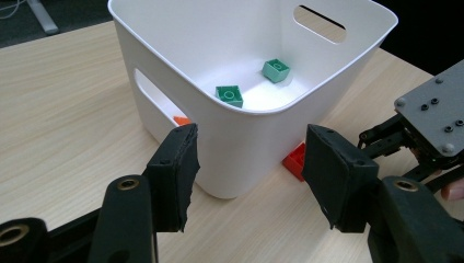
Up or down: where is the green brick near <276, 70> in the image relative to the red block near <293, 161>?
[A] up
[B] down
[A] up
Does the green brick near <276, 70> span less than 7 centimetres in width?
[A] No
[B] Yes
[B] Yes
